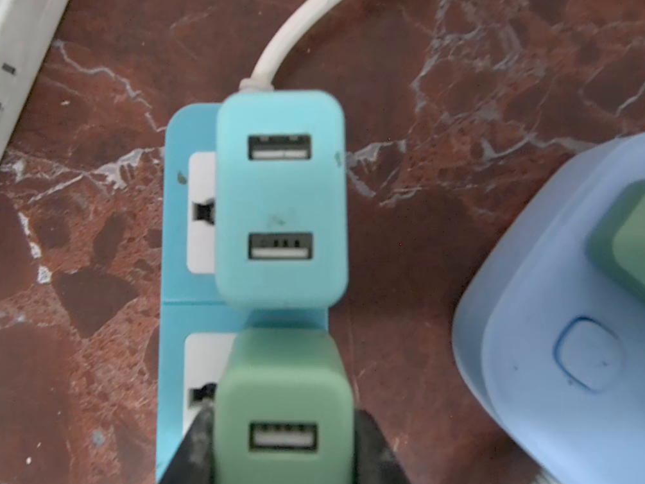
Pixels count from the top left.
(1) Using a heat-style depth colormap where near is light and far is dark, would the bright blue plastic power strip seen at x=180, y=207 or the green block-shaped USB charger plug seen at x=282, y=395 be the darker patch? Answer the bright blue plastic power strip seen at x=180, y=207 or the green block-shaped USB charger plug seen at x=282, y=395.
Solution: the bright blue plastic power strip
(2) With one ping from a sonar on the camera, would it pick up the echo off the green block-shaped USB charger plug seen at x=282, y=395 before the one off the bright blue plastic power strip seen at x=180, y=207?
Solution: yes
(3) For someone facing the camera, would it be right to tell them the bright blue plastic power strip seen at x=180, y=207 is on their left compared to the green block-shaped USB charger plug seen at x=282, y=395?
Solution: no
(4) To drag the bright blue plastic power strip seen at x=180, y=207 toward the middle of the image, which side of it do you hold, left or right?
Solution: right
